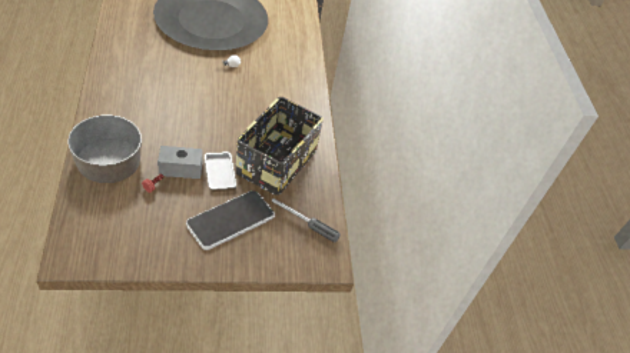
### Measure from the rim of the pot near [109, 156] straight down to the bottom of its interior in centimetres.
5.4

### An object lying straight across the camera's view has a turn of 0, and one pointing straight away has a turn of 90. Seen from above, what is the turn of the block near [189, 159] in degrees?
1

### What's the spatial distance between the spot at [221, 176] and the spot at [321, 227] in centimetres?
22.0

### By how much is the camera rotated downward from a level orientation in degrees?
48

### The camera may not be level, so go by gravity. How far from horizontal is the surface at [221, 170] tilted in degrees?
0

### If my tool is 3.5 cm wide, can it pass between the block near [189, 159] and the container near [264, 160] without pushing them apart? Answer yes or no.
Yes

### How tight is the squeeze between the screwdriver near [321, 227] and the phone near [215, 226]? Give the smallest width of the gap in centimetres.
1.0

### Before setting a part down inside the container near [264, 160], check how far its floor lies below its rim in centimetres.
8.3

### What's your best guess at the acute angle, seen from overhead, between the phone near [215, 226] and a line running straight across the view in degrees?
37

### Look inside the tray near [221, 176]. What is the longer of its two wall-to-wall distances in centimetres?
8.4

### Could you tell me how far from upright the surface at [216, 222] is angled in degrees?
90

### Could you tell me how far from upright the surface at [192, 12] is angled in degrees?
90

